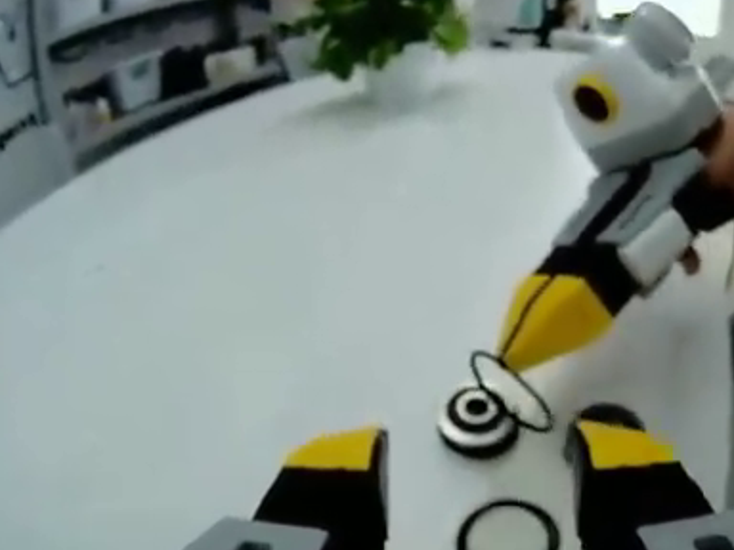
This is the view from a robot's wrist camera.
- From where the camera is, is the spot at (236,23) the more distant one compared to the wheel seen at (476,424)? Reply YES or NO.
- YES
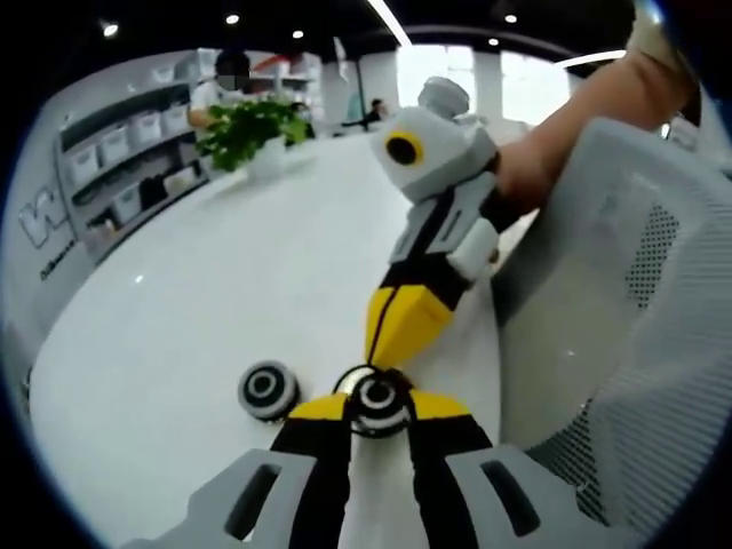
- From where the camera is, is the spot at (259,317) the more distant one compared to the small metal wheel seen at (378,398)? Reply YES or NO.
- YES
